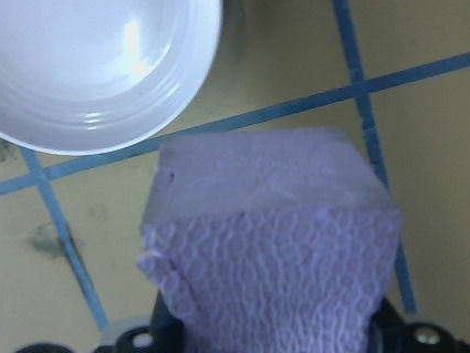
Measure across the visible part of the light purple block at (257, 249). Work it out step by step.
True size ≈ 6.3 cm
Opposite edges: (143, 249), (397, 249)
Size in pixels = 397 - 143 = 254 px
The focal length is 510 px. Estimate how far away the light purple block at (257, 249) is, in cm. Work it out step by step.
Distance from the camera = focal length * true size / size in pixels = 510 * 6.3 / 254 = 12.6 cm
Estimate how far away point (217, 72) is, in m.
0.351
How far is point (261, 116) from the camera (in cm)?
36.0
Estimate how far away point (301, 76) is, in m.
0.351
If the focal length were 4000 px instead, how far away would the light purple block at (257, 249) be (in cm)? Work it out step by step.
Distance from the camera = focal length * true size / size in pixels = 4000 * 6.3 / 254 = 99.2 cm
